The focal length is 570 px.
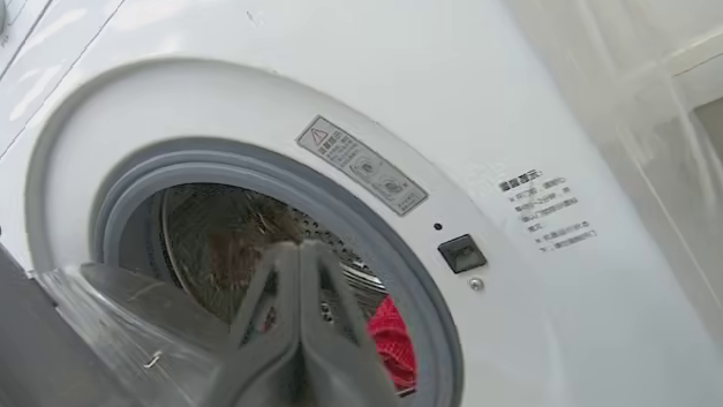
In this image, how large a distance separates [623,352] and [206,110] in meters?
0.27

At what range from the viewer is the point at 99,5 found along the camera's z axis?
1.067ft

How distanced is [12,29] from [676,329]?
443 millimetres

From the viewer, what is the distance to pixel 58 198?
1.424 ft

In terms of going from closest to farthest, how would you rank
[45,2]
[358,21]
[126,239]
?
[358,21] → [45,2] → [126,239]

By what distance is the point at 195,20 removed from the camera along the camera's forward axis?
0.31m

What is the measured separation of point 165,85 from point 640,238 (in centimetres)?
27.6

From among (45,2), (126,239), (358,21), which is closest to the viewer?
(358,21)

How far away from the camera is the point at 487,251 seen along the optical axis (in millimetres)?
331

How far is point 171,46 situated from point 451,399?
11.67 inches

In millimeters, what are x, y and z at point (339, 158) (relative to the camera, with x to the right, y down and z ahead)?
(-15, -27, 336)

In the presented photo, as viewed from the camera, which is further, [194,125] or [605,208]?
[194,125]

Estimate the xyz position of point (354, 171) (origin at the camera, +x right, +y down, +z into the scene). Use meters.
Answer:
(-0.006, -0.019, 0.337)

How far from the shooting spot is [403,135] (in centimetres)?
29.5

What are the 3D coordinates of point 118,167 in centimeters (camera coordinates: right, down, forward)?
(-18.2, -2.7, 40.0)

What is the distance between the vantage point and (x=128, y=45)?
1.080 feet

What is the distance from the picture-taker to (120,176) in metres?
0.40

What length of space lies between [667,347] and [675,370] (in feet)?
0.05

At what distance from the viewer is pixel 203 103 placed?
13.56 inches

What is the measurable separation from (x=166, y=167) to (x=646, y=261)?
0.957 ft

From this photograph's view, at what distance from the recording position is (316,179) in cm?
34.9

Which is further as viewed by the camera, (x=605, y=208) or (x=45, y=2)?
(x=45, y=2)

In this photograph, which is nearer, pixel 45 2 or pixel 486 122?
pixel 486 122
